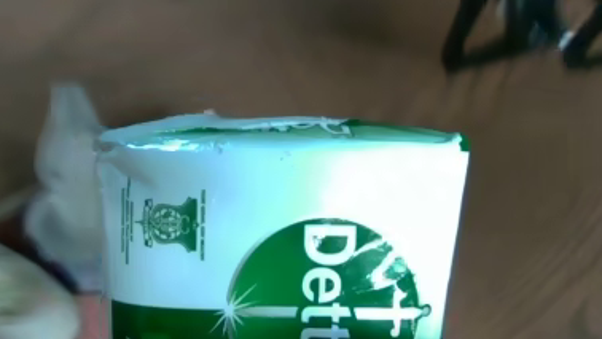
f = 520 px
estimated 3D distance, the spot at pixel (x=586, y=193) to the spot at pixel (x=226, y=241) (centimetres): 49
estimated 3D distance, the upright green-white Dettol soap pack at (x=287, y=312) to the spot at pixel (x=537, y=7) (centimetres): 21
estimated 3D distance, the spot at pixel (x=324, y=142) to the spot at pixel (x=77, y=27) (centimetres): 45
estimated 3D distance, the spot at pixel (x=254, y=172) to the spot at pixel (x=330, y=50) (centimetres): 44
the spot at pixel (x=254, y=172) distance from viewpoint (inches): 3
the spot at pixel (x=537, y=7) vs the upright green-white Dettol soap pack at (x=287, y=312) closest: upright green-white Dettol soap pack at (x=287, y=312)
